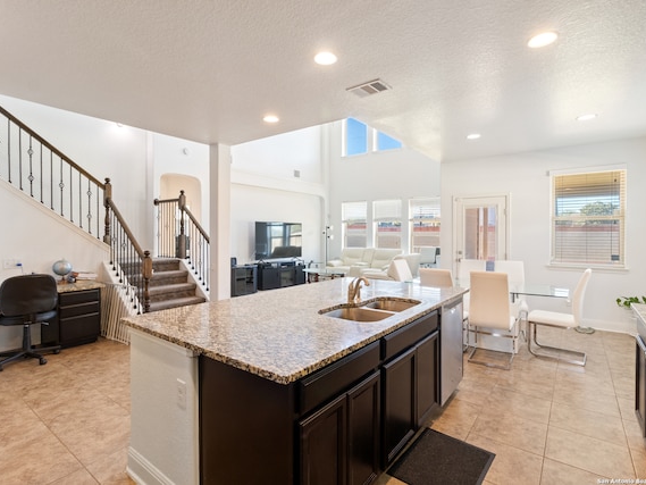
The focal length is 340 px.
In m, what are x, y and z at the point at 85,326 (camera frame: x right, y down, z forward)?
(-3.01, 1.07, 4.35)

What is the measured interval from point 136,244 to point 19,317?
143 centimetres

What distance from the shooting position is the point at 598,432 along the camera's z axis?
7.77 ft

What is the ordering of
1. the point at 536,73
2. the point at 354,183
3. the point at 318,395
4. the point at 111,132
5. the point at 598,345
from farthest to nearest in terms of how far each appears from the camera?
the point at 354,183 > the point at 111,132 > the point at 598,345 > the point at 536,73 > the point at 318,395

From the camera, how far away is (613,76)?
269cm

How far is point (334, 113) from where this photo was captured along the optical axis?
3.45m

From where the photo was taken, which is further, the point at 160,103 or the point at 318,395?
the point at 160,103

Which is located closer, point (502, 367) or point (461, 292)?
point (461, 292)

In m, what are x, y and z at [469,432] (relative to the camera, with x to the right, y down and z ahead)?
(1.07, 1.38, 2.42)

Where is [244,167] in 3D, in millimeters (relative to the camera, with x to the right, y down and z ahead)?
(-1897, -1825, 8233)

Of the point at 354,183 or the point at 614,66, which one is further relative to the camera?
the point at 354,183

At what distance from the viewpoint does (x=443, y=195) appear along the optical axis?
20.5ft

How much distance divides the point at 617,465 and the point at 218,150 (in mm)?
4880

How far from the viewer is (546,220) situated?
5251mm

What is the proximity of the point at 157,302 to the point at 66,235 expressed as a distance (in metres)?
1.48

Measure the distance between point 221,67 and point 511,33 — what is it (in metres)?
1.97

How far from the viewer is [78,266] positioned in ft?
15.7

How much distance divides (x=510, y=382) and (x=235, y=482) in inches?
111

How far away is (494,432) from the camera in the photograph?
2.41 meters

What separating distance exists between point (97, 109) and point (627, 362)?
612 centimetres

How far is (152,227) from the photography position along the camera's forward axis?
6.49m

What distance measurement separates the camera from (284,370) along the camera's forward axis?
1282mm

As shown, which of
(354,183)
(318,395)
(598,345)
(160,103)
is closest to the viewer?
(318,395)
